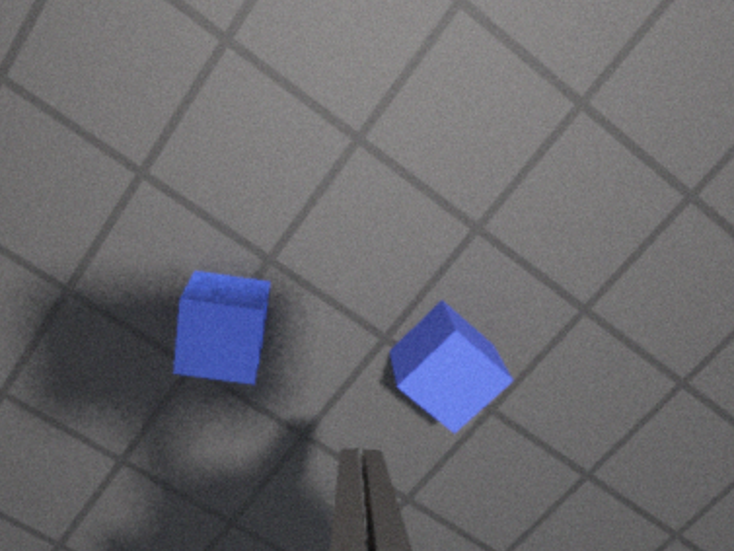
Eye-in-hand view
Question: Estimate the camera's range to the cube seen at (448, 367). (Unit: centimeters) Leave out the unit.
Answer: 25.5

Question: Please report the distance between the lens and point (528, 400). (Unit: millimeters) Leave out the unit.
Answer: 298

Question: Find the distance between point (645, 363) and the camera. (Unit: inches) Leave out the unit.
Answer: 11.6

